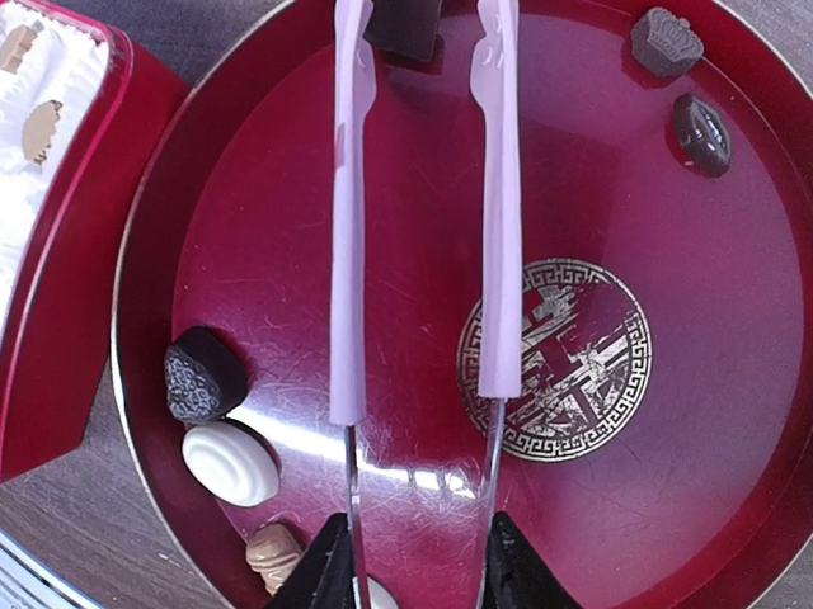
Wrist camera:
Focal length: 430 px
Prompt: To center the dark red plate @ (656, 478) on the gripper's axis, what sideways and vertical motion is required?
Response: right: 9.1 cm; down: 3.0 cm

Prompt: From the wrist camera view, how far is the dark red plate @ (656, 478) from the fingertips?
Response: 10.3 cm

